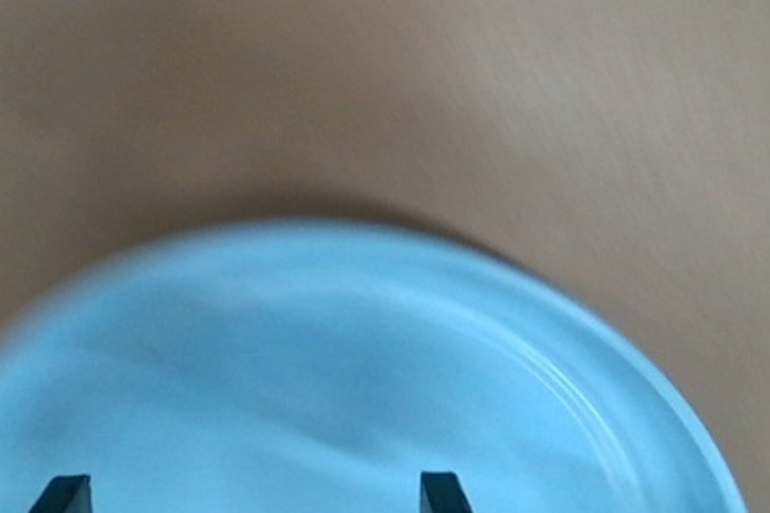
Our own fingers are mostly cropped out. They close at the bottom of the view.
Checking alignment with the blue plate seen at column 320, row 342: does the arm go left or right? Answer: Right
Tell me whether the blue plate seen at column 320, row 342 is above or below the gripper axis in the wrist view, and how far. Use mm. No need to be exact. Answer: Up by 31 millimetres
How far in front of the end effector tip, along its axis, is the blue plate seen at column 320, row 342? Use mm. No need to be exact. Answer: 18 millimetres
